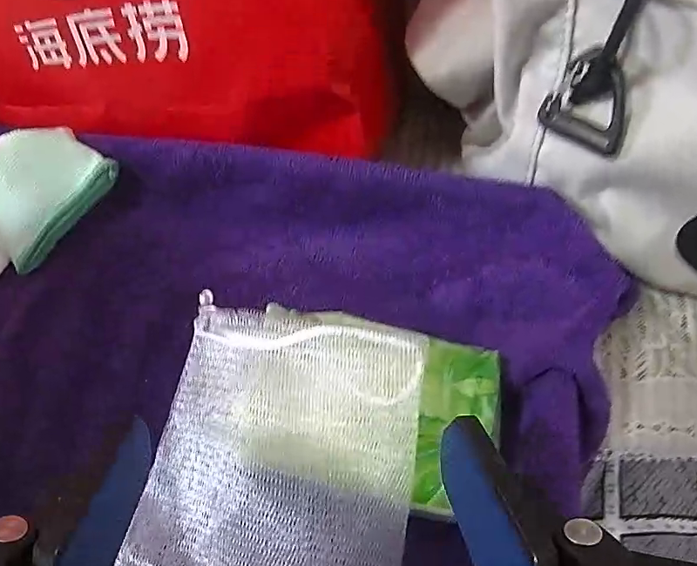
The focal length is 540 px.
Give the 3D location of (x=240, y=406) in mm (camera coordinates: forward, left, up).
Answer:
(158, 32, -38)

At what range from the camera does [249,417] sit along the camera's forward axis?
157mm

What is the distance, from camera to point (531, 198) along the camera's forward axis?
0.195m

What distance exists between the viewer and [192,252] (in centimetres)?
22.5

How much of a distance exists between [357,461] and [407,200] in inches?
4.19

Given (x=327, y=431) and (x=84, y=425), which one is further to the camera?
(x=84, y=425)

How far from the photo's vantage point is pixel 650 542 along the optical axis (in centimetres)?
14.7

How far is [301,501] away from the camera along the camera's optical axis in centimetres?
14.6

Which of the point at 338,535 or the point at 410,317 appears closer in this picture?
the point at 338,535

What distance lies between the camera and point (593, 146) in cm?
17.8

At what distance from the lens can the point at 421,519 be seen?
0.488 ft

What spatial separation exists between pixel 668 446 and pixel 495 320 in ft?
0.279

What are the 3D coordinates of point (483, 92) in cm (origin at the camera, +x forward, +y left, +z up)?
(20.7, -5.6, 7.8)

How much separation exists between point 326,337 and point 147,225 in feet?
0.410

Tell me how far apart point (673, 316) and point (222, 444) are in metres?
0.191

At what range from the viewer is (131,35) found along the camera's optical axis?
194mm

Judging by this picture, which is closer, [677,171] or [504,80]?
[677,171]
